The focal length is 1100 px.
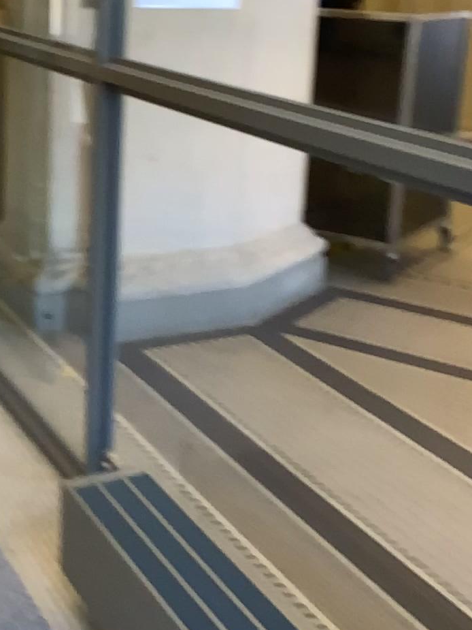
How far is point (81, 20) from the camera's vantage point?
139 inches

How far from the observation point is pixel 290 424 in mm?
3523

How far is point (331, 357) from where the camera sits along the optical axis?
13.5 ft

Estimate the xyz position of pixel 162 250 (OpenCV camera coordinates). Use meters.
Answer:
(-0.28, -0.24, 4.18)

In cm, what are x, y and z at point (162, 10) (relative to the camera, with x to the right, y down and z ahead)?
(-26, -110, 388)

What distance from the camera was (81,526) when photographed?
2.29m

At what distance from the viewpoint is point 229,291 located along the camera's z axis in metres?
4.33

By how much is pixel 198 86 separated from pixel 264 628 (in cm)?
99

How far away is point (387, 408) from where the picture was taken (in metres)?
3.67

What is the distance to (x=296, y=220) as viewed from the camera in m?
4.73

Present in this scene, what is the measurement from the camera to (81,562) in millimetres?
2299

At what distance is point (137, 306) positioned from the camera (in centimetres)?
413

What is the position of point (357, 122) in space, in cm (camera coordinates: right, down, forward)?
(19, -30, 171)
